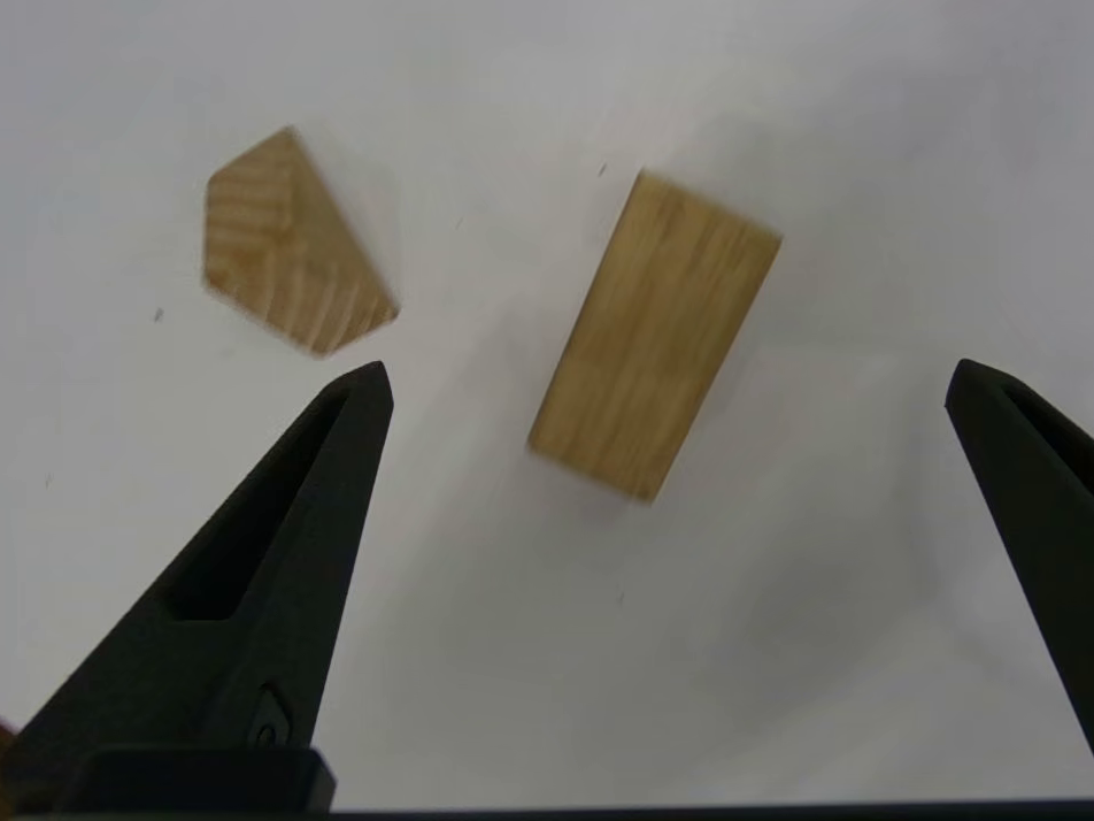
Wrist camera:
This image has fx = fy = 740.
The arched block at pixel 653,334 lies at roughly 5.5 inches from the camera.
The depth at the bare tabletop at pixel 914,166 is 6.1 inches.
Measured across, the triangular block at pixel 287,246 comes to 1.2 inches.
